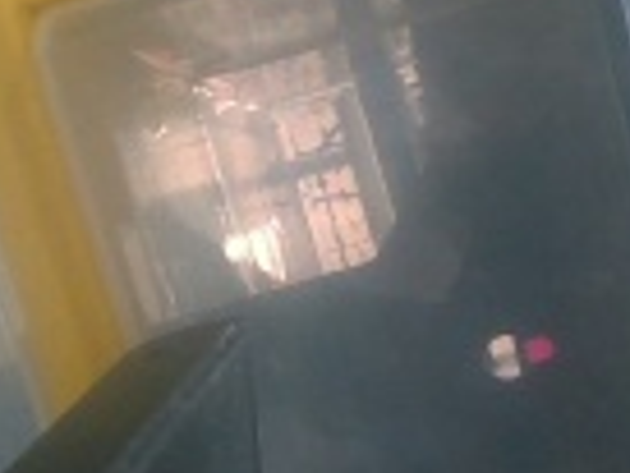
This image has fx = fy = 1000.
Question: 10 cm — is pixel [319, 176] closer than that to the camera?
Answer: no

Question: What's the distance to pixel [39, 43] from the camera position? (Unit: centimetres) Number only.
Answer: 13.9

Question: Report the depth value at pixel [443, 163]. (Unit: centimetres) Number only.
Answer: 12.7

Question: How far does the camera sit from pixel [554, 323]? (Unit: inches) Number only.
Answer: 4.9

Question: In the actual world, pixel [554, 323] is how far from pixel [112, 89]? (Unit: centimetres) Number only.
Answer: 6.4

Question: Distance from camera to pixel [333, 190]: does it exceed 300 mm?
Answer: no

